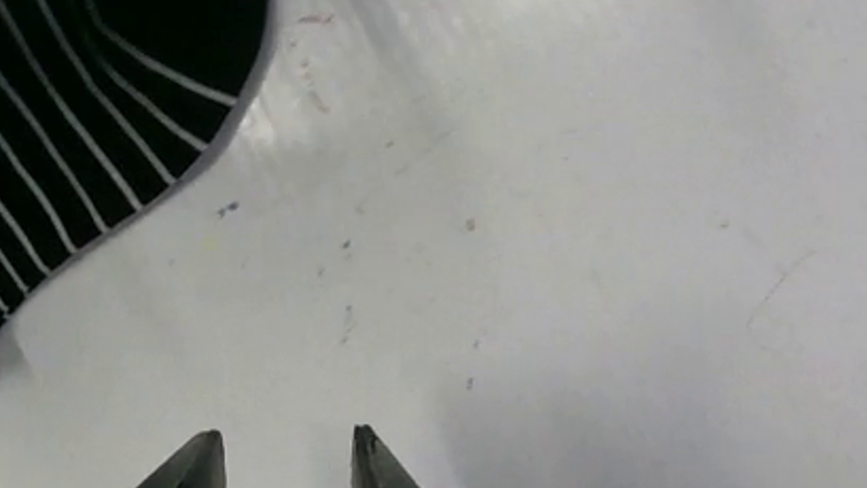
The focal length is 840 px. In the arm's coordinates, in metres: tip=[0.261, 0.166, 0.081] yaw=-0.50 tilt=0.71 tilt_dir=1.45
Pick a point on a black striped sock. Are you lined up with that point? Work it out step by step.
Black striped sock: pixel (77, 56)
Spot straight below the gripper: (381, 361)
Gap right in the picture: about -0.081 m
Gap up in the picture: about 0.078 m
Picture right, in the arm's axes = (cos(yaw), sin(yaw)) = (cos(-0.50), sin(-0.50)) = (0.878, -0.479)
Picture up, in the arm's axes = (-sin(yaw), cos(yaw)) = (0.479, 0.878)
Move = gap right * picture right + gap up * picture up = -0.081 * (0.878, -0.479) + 0.078 * (0.479, 0.878) = (-0.034, 0.107) m
Goal = tip + move = (0.261, 0.166) + (-0.034, 0.107) = (0.227, 0.273) m
Length of the move = sqrt((-0.034)^2 + 0.107^2) = 0.112 m
Lined up (within 0.02 m)? 0.112 >= 0.02, so no
